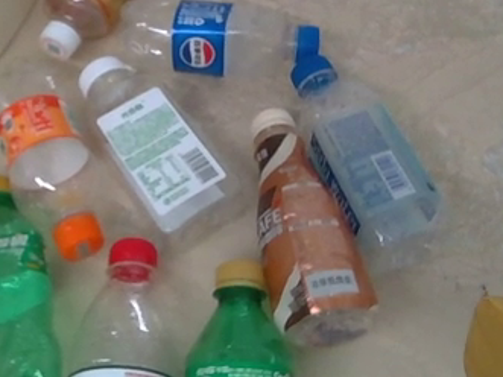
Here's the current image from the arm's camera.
Considering only the image's vertical axis, the way the brown coffee bottle lies from the white label located at (157, 146) is down.
If the white label located at (157, 146) were picked up and set down at the blue cap located at (313, 75), it would have traveled across the image to the right.
The brown coffee bottle lies, in relation to the blue label located at (215, 37), on the right side of it in the image.
